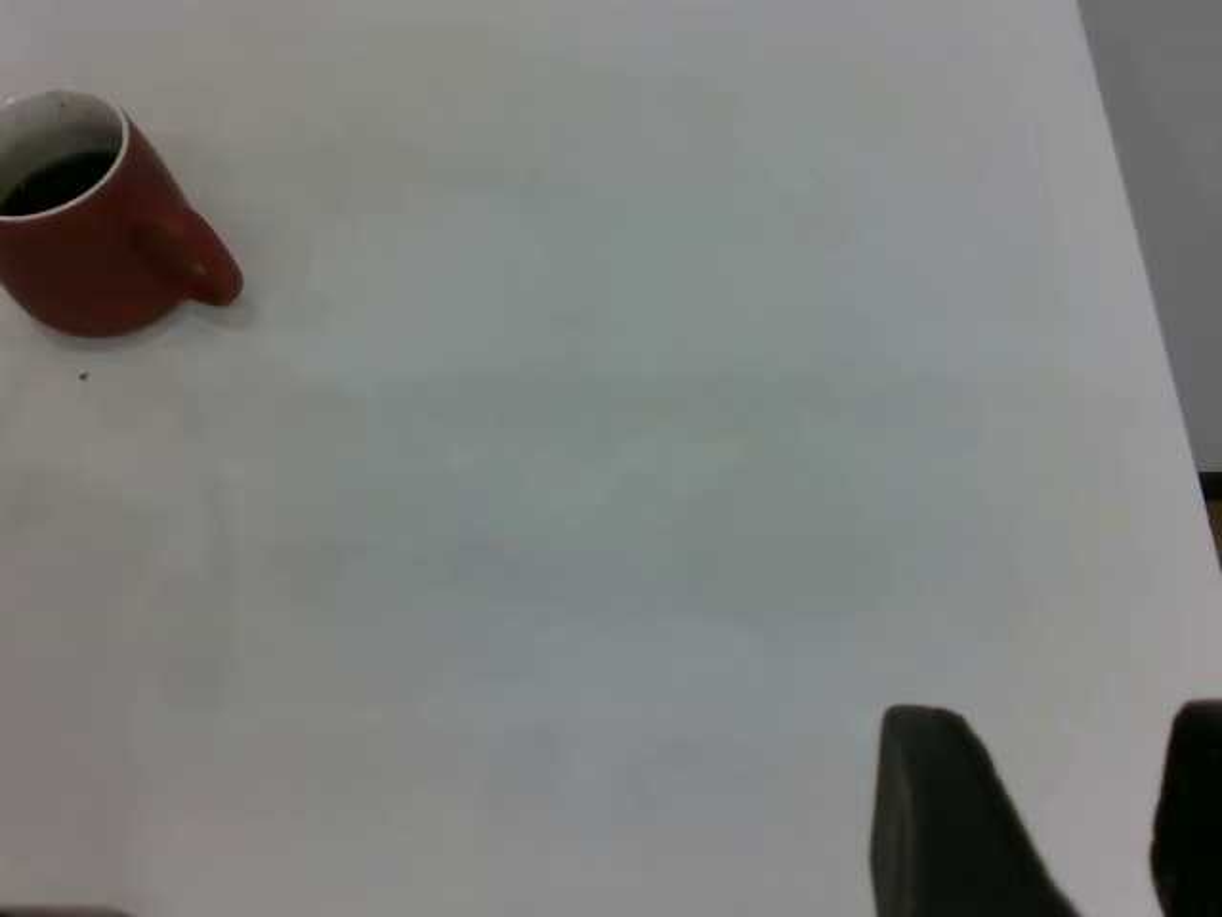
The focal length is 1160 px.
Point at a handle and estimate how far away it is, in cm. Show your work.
Location: (180, 247)
Edges: (137, 205), (232, 300)
Size in pixels = sqrt((232 - 137)**2 + (300 - 205)**2) = 134 px
Real size ~ 6.1 cm
Distance from the camera = focal length * real size / size in pixels = 1160 * 6.1 / 134 = 52.8 cm
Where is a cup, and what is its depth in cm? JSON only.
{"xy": [104, 243], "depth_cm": 52.9}
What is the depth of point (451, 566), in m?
0.518
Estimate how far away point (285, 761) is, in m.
0.476
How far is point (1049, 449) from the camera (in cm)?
54.3
